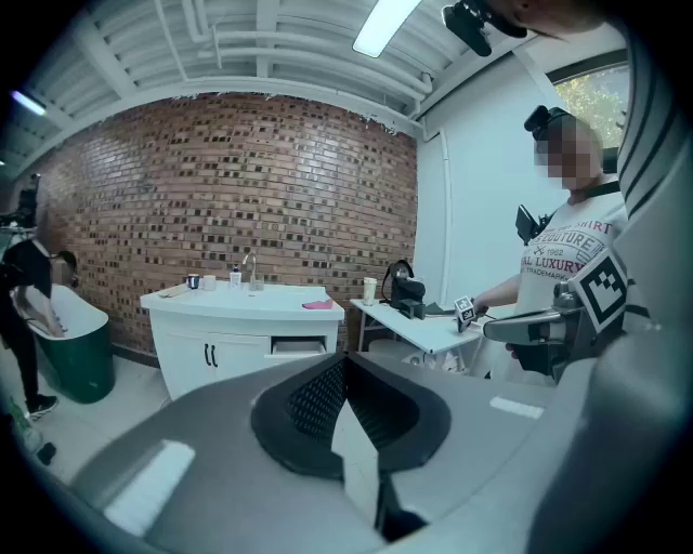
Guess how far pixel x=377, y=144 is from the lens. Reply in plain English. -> Pixel x=377, y=144 has a depth from the camera of 129.9 centimeters.
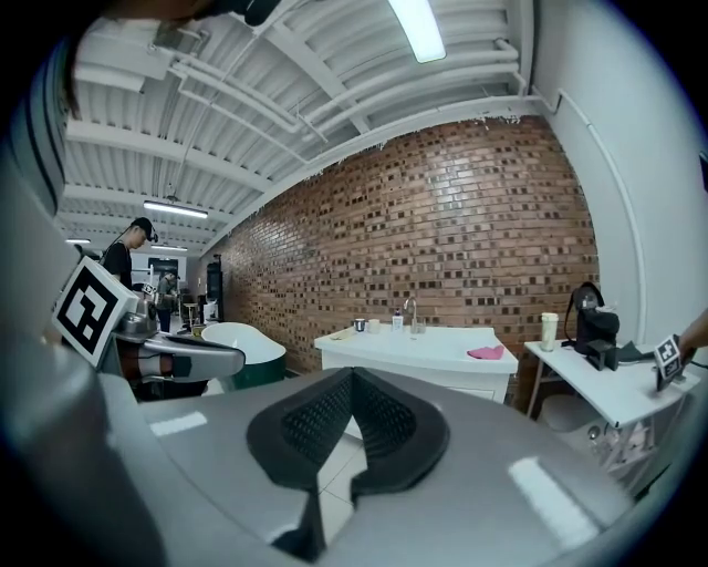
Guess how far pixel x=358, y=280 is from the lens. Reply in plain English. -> Pixel x=358, y=280 has a depth from the camera of 140.1 centimeters.
